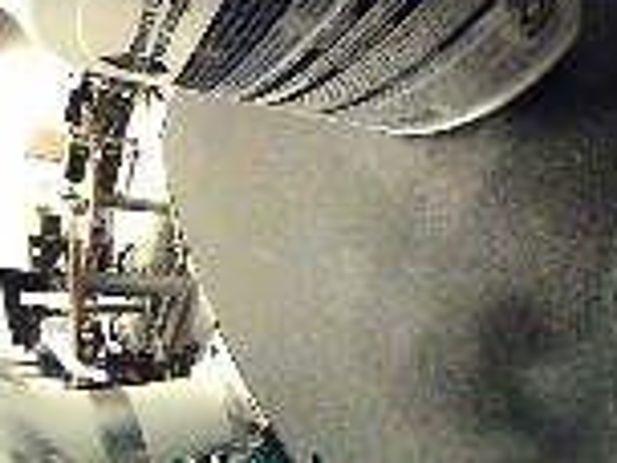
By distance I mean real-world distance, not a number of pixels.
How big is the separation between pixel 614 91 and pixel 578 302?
0.080 m

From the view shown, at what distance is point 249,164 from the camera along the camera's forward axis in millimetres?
237

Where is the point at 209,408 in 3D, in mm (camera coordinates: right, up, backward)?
(-119, -208, -339)

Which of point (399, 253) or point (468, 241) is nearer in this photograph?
point (468, 241)

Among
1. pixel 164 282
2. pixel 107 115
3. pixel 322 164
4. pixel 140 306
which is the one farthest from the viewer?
pixel 107 115

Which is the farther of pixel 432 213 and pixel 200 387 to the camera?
pixel 200 387

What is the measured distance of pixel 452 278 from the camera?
119mm

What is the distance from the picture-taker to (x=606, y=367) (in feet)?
0.240

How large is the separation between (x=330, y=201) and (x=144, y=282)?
2092 mm

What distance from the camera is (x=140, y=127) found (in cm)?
361.4

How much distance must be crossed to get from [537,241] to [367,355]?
0.096m

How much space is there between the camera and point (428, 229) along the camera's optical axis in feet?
0.420

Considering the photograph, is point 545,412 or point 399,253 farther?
point 399,253

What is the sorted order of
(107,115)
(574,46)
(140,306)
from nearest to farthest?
(574,46) → (140,306) → (107,115)

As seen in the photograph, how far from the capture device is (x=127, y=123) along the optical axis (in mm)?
4169

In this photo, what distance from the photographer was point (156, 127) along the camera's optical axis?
9.972 ft

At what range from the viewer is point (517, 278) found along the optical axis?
10.0cm

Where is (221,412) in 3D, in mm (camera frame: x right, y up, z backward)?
(-107, -216, -344)

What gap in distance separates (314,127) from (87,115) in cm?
518.5

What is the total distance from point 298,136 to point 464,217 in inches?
4.81

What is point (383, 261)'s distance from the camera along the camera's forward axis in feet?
0.475

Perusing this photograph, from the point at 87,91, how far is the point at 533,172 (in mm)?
5483

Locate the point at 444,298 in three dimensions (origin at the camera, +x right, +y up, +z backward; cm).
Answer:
(5.6, -3.0, -12.2)
